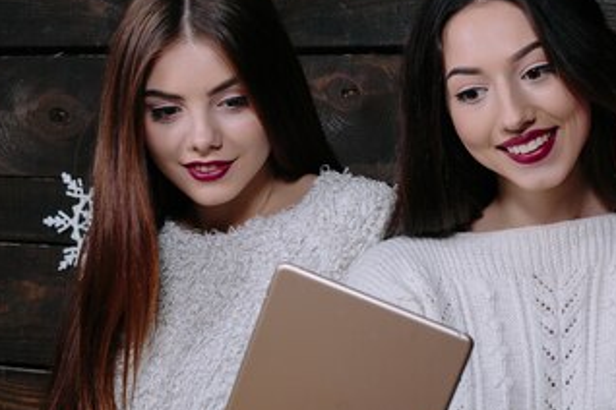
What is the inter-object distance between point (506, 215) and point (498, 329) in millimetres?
135

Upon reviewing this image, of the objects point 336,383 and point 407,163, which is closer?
point 336,383

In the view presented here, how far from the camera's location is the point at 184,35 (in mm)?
1572

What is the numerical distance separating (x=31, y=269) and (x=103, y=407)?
1.81 ft

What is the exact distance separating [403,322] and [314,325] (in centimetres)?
7

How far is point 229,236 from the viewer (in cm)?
166

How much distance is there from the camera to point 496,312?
140cm

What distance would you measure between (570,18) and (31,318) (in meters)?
1.05

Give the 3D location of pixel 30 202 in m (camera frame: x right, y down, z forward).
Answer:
(-0.40, 0.00, 2.10)

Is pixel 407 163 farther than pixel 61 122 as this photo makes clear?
No

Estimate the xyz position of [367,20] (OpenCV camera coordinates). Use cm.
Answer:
(8, -24, 192)

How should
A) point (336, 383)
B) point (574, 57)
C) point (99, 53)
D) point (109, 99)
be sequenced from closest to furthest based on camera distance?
point (336, 383) → point (574, 57) → point (109, 99) → point (99, 53)

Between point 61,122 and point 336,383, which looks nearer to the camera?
point 336,383

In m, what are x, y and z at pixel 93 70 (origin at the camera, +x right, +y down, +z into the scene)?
(-0.30, -0.19, 2.07)

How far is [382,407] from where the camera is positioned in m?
1.11

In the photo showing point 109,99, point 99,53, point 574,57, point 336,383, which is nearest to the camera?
point 336,383

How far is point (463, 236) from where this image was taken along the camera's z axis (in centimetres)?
146

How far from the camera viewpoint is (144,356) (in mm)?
1650

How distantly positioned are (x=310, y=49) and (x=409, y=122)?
0.52 m

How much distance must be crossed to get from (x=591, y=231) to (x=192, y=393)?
0.47 meters

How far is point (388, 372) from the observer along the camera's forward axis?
3.60ft

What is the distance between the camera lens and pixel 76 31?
207 cm

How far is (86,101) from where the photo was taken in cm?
207
